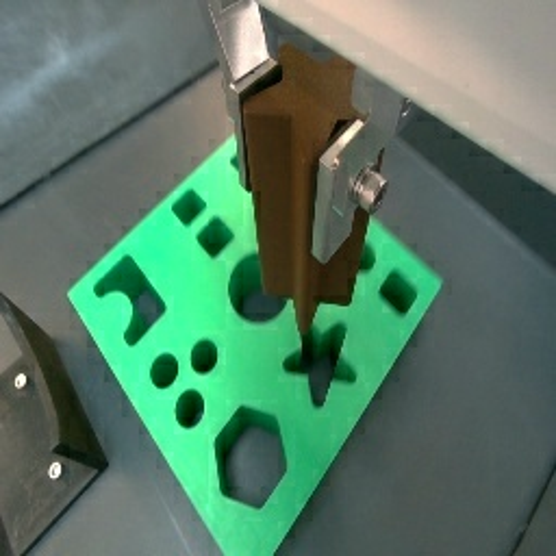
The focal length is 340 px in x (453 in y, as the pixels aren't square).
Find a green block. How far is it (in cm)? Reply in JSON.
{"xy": [226, 357], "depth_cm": 26.7}
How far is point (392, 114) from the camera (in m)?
0.095
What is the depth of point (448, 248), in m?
0.359
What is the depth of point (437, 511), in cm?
26.5
